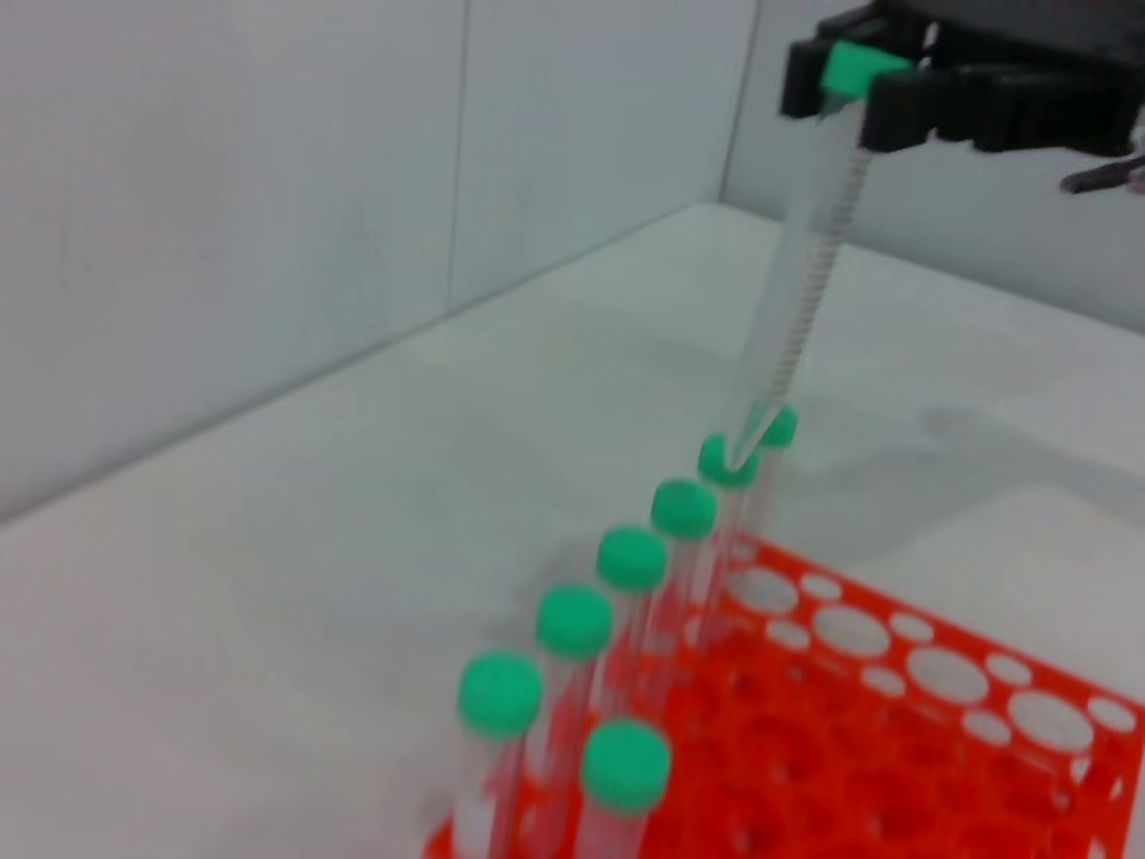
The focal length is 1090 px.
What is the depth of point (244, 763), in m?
0.376
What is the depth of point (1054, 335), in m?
0.808
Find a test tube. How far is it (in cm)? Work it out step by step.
Location: (627, 768)
Edges: (583, 787), (662, 794)
Apparent size = √((662 - 583)² + (794 - 787)²) = 79 px
Physical size ≈ 1.8 cm
Depth = focal length · physical size / apparent size = 1090 · 1.8 / 79 = 24.8 cm
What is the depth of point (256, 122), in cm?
49.9
